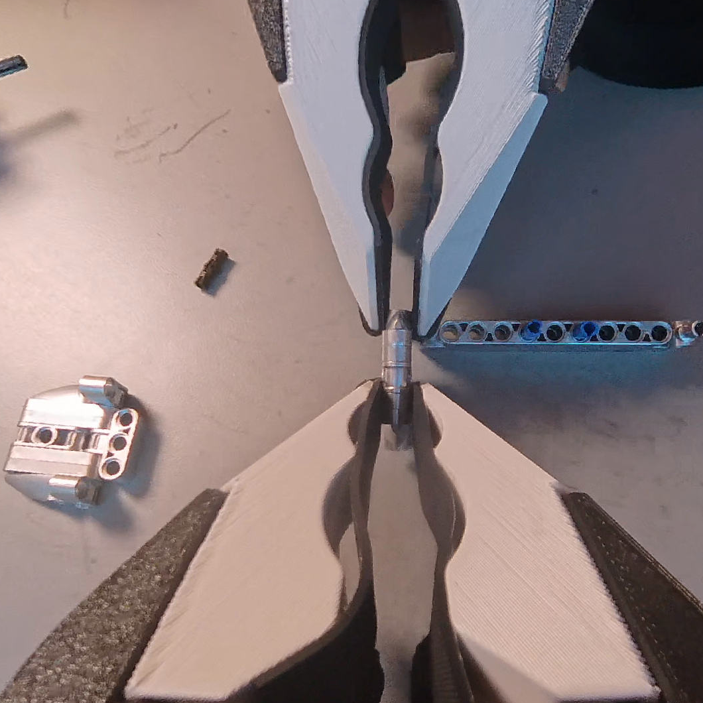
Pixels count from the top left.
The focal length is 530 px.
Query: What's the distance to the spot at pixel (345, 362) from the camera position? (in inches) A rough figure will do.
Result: ~7 in
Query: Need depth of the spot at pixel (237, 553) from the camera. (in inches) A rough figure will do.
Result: ~3 in
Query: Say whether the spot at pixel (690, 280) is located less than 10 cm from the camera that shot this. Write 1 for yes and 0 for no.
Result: 0
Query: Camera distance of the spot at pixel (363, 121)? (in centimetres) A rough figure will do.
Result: ~14 cm
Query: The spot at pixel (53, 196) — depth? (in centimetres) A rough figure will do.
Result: ~23 cm
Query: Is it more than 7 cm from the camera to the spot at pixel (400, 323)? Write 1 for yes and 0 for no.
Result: 1
